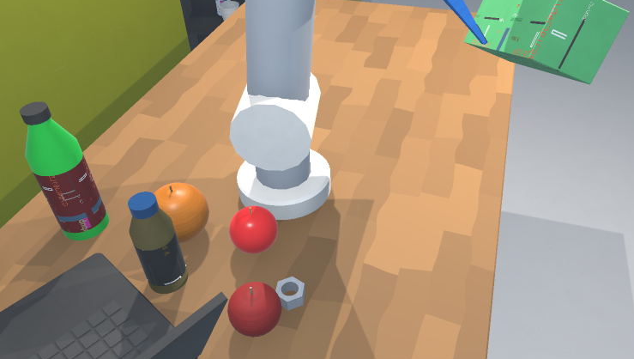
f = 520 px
Quick one: the box at (548, 28) or the bottle at (156, 244), which is farther out from the camera?
bottle
So how far away from us is the nut at (288, 287) in this picture? Measure in cm. Digits only.
63
Please compare the spot at pixel (97, 252) and the spot at pixel (528, 45) and say which is nearer to the camera.
spot at pixel (528, 45)
the spot at pixel (232, 38) further from lens than the spot at pixel (138, 241)
Answer yes or no.
yes
What depth would a depth sensor at the camera report for the spot at pixel (484, 263)? Measure in cm. Digits only.
65
